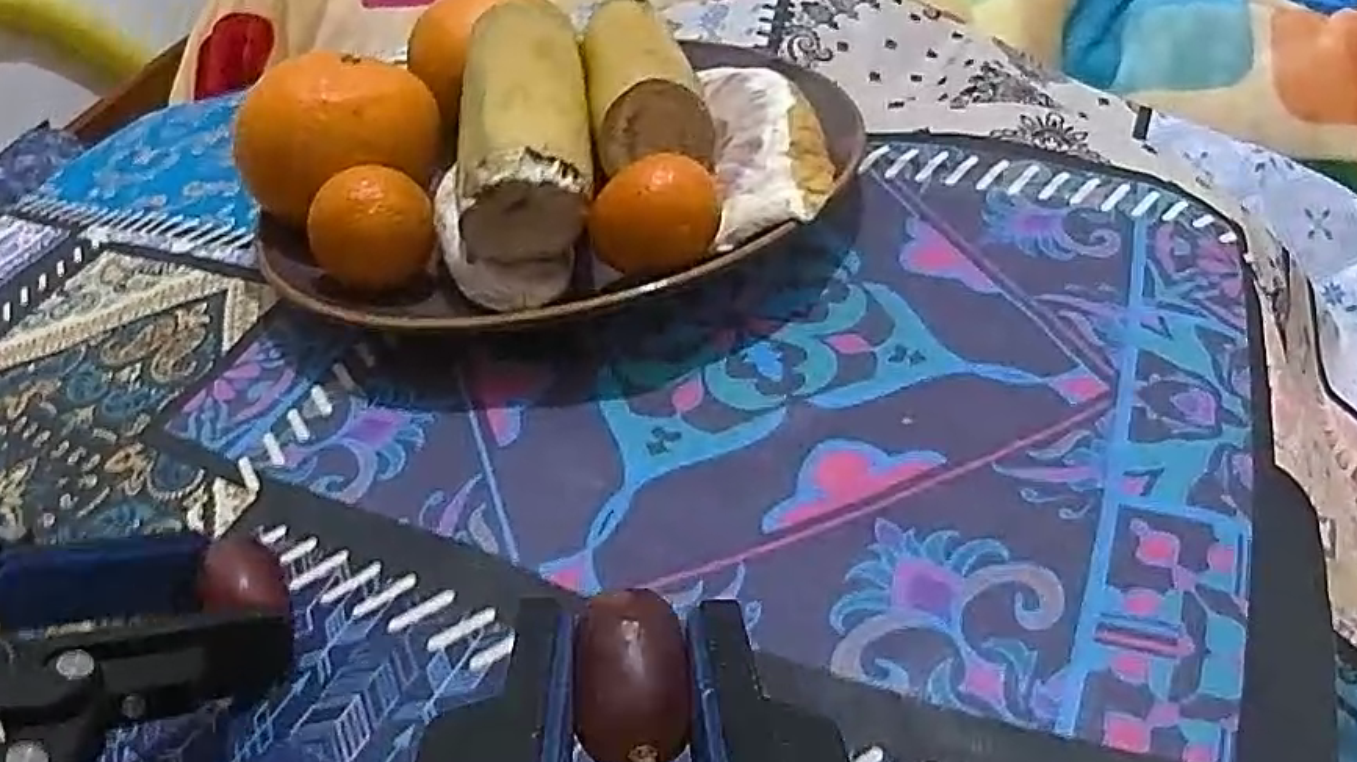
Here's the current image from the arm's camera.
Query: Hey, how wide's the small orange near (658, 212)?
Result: around 3.1 centimeters
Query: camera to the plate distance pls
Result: around 23.1 centimeters
